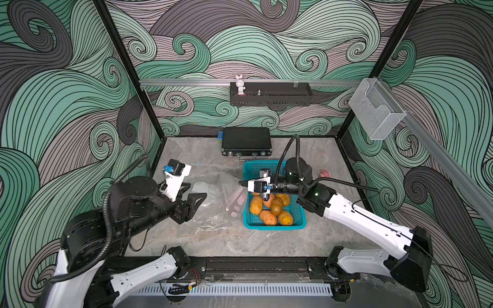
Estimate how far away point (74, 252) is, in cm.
31.0
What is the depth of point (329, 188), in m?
0.533
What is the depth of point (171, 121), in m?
1.193
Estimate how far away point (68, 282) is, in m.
0.328
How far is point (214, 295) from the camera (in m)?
0.701
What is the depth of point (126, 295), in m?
0.498
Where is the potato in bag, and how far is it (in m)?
(276, 207), 0.836 m
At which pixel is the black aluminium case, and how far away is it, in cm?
(233, 138), 116.6 cm
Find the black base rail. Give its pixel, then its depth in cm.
(217, 268), 76.0 cm
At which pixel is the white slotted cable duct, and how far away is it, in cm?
(195, 289), 70.8 cm
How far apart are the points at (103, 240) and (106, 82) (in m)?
0.717
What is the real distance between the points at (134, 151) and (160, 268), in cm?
62.3
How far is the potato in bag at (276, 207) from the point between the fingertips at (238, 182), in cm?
30.1
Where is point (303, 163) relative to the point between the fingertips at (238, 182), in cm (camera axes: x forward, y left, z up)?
-10.7, -18.4, 6.9
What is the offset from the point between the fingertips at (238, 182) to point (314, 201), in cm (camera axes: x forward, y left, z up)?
-12.1, -20.9, -3.2
